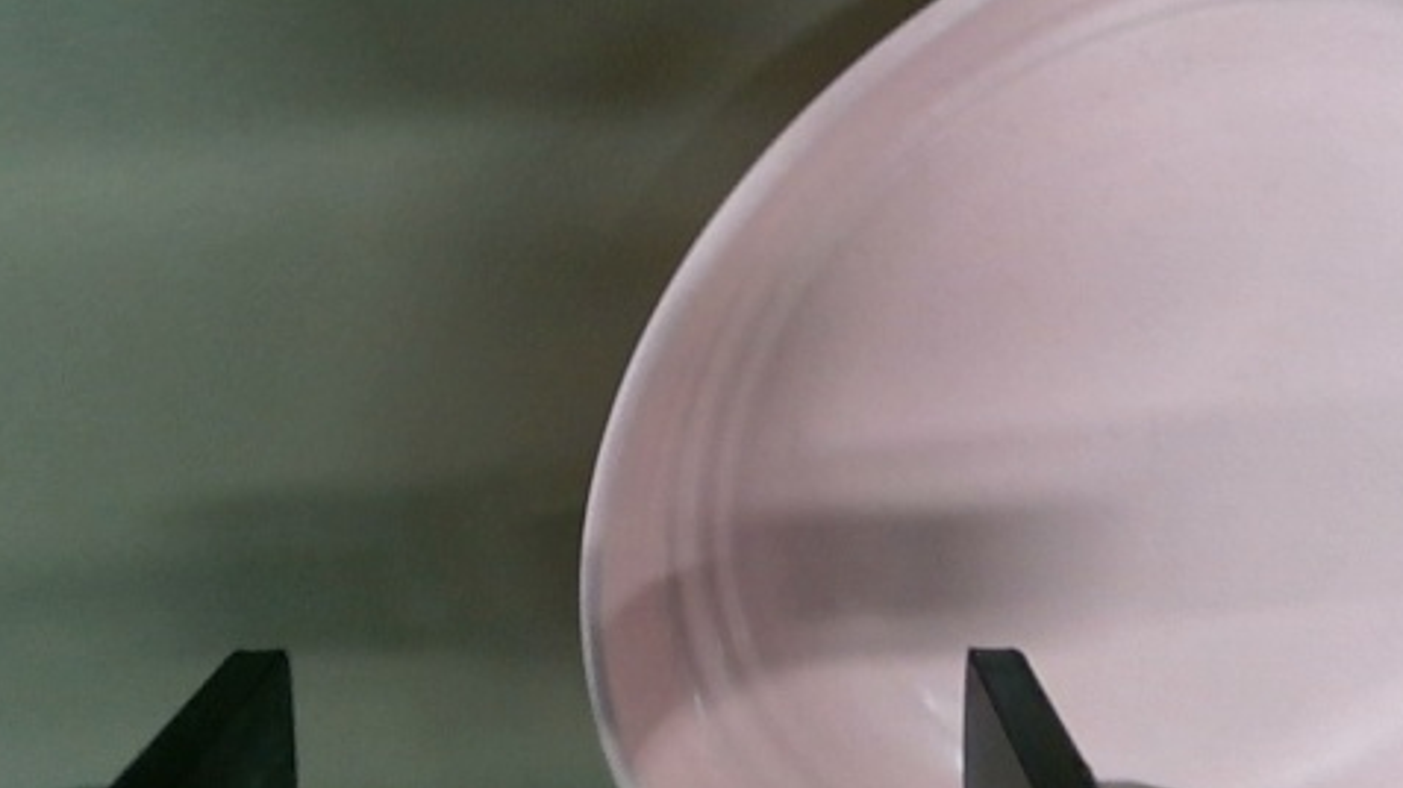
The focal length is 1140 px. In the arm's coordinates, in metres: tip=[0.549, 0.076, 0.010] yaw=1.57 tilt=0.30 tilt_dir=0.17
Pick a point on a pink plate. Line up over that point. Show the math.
Pink plate: pixel (1160, 333)
Where the gripper would land: (631, 675)
Error right in the picture ≈ 0.076 m
Error up in the picture ≈ 0.047 m
Picture right, in the arm's axes = (cos(yaw), sin(yaw)) = (cos(1.57), sin(1.57)) = (0.001, 1.000)
Picture up, in the arm's axes = (-sin(yaw), cos(yaw)) = (-1.000, 0.001)
Move = error right × picture right + error up × picture up = 0.076 × (0.001, 1.000) + 0.047 × (-1.000, 0.001) = (-0.047, 0.076) m
Target = tip + move = (0.549, 0.076) + (-0.047, 0.076) = (0.502, 0.152) m
Length of the move = √((-0.047)² + 0.076²) = 0.089 m
Lined up to begin with (within 0.02 m)? 0.089 ≥ 0.02, so no
